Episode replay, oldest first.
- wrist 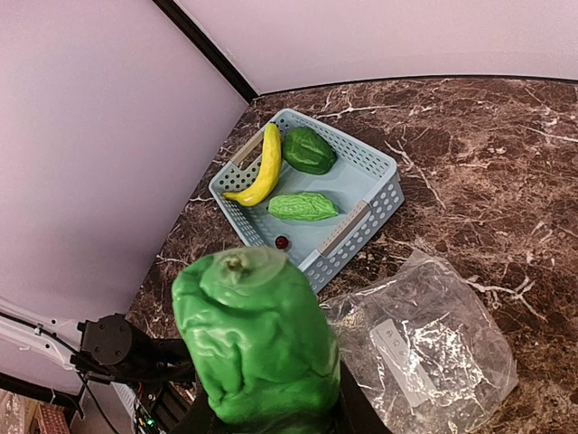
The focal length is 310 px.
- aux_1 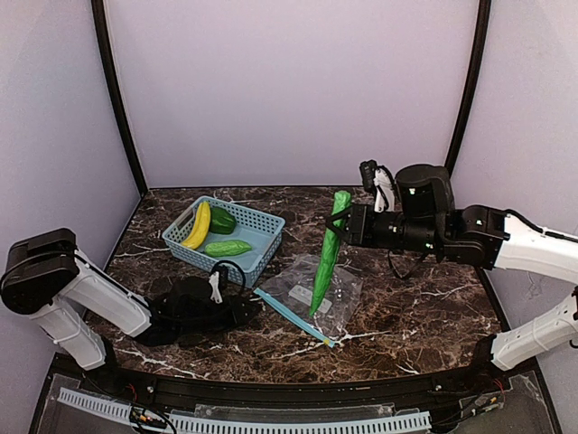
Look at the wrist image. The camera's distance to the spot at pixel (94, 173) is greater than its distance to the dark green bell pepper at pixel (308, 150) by 11 cm.
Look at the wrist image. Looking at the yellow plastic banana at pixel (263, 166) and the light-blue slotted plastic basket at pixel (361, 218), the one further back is the yellow plastic banana.
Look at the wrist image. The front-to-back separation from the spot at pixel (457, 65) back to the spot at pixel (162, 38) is 20 cm.
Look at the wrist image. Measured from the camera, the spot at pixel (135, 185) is 69 cm away.
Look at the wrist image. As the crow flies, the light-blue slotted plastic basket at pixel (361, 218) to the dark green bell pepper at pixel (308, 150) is 19 cm.
